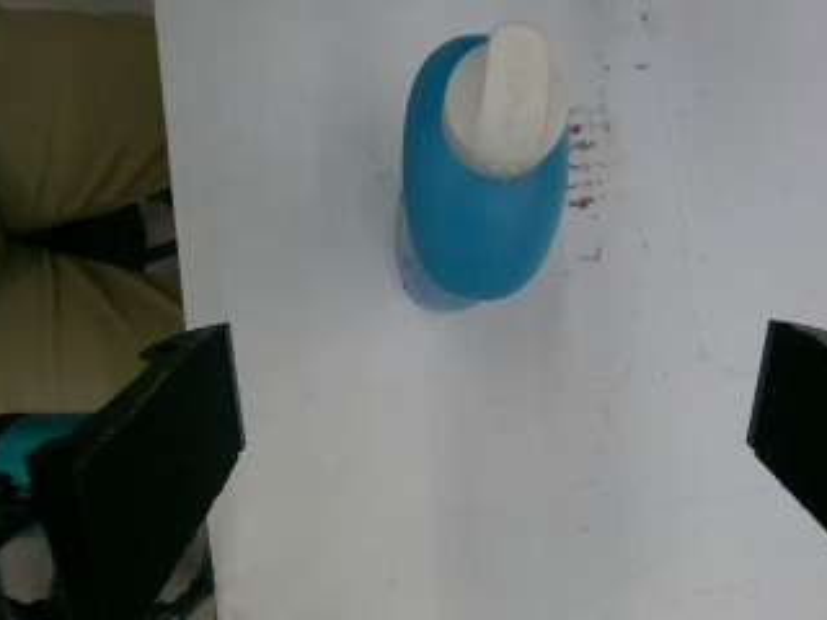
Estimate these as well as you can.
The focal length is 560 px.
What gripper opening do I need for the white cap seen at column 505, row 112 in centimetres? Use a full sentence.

The real width of the white cap seen at column 505, row 112 is roughly 3.2 cm.

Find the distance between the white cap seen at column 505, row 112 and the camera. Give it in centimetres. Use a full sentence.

Looking through the camera, the white cap seen at column 505, row 112 is about 13.9 cm away.

